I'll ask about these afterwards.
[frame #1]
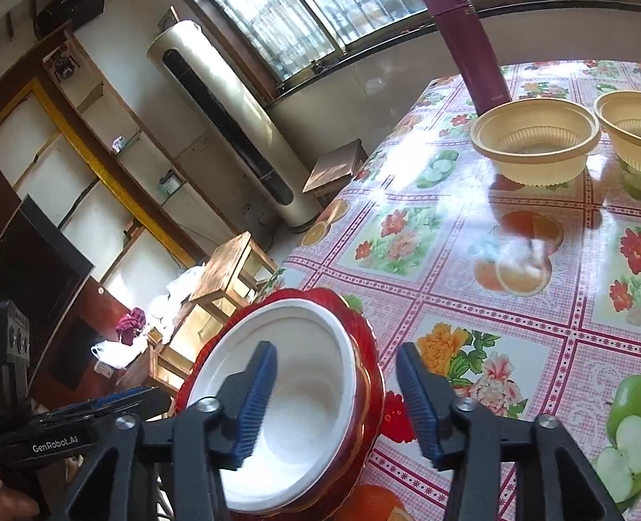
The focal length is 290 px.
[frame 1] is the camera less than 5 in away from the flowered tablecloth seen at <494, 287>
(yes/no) No
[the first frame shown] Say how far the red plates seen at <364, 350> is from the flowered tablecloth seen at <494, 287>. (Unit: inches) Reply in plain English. About 4.4 in.
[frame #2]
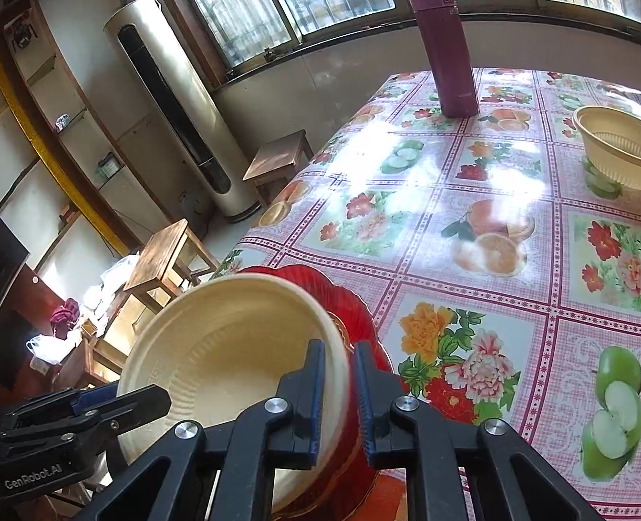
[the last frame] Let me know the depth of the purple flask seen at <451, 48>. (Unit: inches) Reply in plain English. Its depth is about 11.7 in.
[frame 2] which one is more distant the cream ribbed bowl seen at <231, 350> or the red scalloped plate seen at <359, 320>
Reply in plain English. The cream ribbed bowl is further away.
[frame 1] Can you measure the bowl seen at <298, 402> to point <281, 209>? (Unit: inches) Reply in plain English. About 75.4 in.
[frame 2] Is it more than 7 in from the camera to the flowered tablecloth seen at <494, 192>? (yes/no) Yes
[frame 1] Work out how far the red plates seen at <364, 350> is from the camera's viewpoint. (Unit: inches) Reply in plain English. The red plates seen at <364, 350> sits about 6.3 in away.
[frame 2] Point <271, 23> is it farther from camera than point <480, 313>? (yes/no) Yes
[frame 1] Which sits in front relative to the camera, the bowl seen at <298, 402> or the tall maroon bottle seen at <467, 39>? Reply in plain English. The bowl is closest.
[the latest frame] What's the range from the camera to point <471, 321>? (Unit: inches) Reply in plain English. 6.9 in or so.
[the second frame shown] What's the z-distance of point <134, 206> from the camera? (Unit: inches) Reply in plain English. 63.1 in or so.
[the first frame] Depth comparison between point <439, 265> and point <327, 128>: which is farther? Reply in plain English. That would be point <327, 128>.
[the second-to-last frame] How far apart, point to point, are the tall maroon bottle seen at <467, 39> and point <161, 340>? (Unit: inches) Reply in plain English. Looks like 70.4 in.
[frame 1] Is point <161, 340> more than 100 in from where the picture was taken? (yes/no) No
